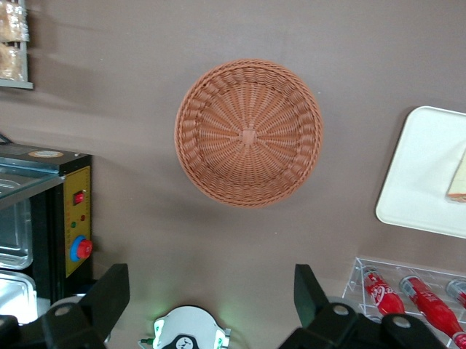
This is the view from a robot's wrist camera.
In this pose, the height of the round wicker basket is 5.5 cm.
